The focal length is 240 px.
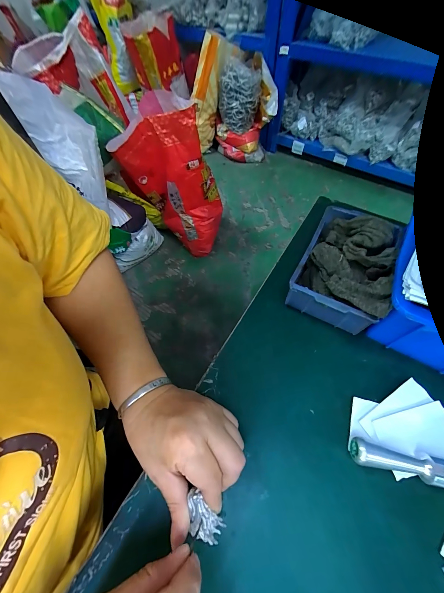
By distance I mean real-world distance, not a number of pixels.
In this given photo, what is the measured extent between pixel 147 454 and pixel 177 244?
119.2 centimetres

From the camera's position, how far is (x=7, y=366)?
128 millimetres

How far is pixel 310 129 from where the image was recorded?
1.407 metres

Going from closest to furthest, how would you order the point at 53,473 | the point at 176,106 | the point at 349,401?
the point at 53,473, the point at 349,401, the point at 176,106

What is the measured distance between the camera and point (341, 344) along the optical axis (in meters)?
0.281

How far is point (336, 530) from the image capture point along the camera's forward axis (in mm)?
202

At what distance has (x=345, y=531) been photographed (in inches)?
7.91

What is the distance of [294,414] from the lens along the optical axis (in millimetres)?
248

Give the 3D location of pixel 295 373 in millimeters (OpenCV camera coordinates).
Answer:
(82, 86, 267)

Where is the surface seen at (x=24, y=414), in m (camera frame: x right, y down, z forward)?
(-0.114, 0.068, 0.139)

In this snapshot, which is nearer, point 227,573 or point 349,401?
point 227,573

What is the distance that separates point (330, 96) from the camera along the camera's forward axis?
51.41 inches

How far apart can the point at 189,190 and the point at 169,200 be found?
112 mm

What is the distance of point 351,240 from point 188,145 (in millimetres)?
790

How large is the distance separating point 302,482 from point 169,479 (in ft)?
0.393

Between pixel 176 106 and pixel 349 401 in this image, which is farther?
pixel 176 106

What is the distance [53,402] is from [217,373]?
155 millimetres

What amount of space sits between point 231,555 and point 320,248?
30.3cm

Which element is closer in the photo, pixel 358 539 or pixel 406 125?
pixel 358 539

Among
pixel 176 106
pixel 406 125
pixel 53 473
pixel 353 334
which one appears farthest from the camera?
pixel 406 125

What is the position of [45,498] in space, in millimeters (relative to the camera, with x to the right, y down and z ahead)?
(-110, 126, 150)

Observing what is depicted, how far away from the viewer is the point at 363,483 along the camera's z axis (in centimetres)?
21.7

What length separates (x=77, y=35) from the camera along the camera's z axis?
894mm
